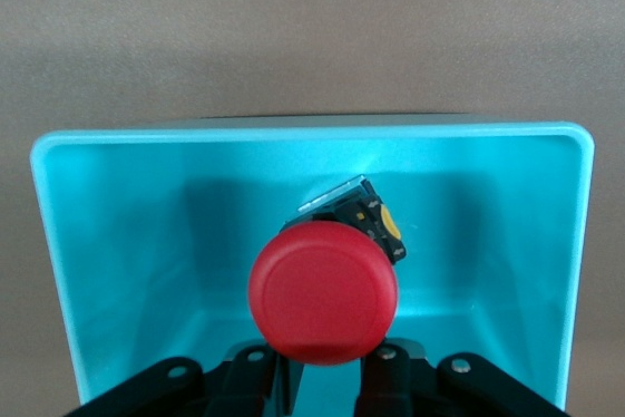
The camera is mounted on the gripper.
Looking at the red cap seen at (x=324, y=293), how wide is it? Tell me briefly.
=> 3.7 cm or so.
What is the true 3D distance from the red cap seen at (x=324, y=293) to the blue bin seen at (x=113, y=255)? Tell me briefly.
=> Looks like 7.7 cm.
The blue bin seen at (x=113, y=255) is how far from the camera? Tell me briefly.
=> Close to 13.7 cm.
